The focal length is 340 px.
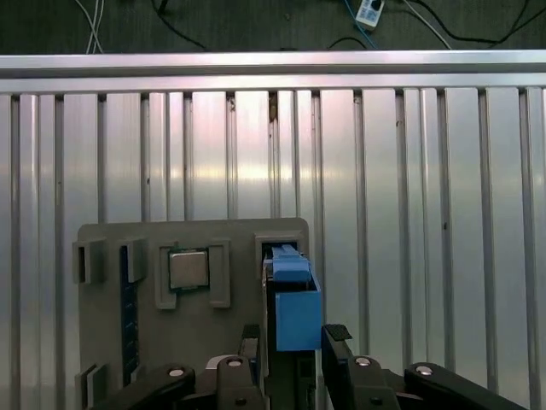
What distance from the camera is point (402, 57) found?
0.319 m

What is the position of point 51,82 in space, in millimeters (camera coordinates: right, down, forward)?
(-206, -118, 314)

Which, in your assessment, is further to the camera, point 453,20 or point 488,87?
point 453,20

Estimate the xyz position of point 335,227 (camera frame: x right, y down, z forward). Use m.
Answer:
(0.060, 0.017, 0.315)

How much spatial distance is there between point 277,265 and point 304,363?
0.048 metres

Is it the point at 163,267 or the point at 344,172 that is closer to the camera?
the point at 163,267

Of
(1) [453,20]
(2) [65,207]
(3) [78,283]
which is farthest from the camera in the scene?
(1) [453,20]

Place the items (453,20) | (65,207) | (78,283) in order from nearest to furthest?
(78,283) < (65,207) < (453,20)

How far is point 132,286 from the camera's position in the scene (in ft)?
0.959

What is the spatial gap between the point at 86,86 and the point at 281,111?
0.184 m

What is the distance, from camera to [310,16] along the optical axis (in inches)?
46.02

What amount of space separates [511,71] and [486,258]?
18.1cm

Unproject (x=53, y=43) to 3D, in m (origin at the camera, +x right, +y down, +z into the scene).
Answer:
(-0.753, -0.570, 1.157)

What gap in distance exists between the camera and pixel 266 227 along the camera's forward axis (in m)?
0.304

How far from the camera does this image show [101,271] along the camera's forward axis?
11.63 inches

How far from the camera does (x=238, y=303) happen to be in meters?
0.301

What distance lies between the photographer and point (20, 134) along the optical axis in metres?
0.313

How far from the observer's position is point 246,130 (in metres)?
0.317

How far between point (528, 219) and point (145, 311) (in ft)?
1.207

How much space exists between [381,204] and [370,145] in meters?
0.056

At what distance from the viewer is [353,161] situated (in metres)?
0.318

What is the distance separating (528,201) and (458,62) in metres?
0.148

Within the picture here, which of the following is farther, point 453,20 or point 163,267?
point 453,20
